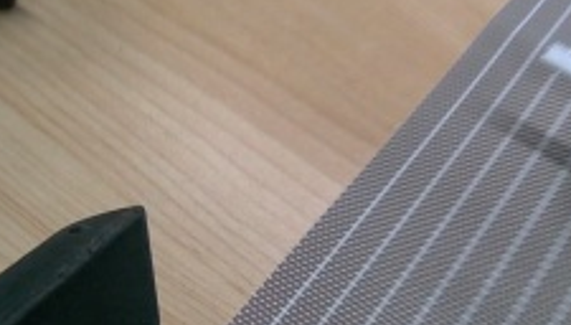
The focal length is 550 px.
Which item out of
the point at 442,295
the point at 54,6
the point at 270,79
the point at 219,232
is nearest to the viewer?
the point at 442,295

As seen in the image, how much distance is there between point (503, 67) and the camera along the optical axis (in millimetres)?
229

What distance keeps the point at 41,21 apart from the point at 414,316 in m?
0.212

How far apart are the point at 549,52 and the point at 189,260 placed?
6.72 inches

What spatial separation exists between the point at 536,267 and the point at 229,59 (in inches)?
6.04

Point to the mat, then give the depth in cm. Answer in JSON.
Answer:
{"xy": [407, 270], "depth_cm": 19.0}

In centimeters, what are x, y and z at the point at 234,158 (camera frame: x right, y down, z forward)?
(-1.9, -0.1, 22.4)

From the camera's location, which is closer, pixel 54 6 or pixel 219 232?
pixel 219 232

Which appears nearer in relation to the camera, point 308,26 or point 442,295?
point 442,295

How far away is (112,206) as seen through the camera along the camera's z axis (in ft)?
0.722

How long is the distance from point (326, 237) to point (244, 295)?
3.5cm

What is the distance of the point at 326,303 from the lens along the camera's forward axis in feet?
0.620

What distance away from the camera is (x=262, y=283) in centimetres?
19.6

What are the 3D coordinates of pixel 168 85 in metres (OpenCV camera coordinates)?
(-0.048, -0.032, 0.246)

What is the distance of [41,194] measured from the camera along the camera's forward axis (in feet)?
0.743

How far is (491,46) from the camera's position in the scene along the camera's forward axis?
0.236m

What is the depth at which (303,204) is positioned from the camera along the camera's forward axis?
0.209m

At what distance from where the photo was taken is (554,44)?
0.765ft
